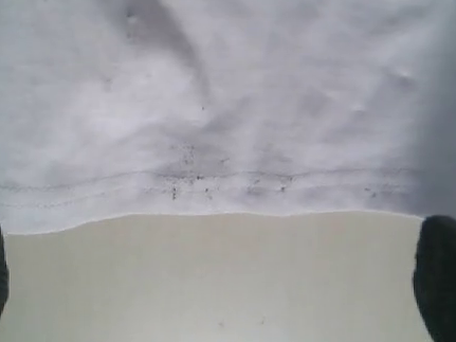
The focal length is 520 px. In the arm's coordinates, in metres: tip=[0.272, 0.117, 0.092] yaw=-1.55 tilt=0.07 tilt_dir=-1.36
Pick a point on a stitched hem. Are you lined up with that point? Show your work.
Stitched hem: pixel (188, 187)
Where the gripper would land: (193, 104)
Offset right in the picture ≈ -0.002 m
Offset up in the picture ≈ -0.040 m
Picture right, in the arm's axes = (cos(yaw), sin(yaw)) = (cos(-1.55), sin(-1.55)) = (0.021, -1.000)
Picture up, in the arm's axes = (-sin(yaw), cos(yaw)) = (1.000, 0.021)
Move = offset right × picture right + offset up × picture up = -0.002 × (0.021, -1.000) + (-0.040) × (1.000, 0.021) = (-0.040, 0.001) m
Goal = tip + move = (0.272, 0.117) + (-0.040, 0.001) = (0.232, 0.118) m
Length of the move = √((-0.040)² + 0.001²) = 0.040 m
Lined up (within 0.02 m)? 0.040 ≥ 0.02, so no
